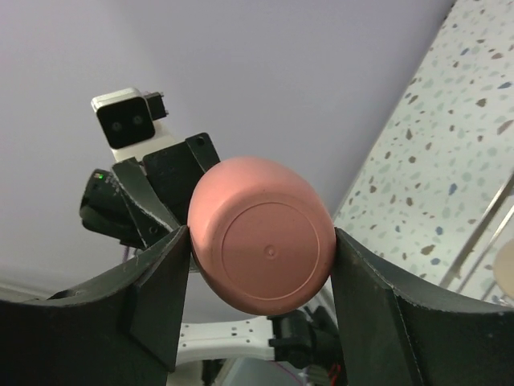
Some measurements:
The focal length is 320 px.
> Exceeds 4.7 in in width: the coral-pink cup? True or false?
false
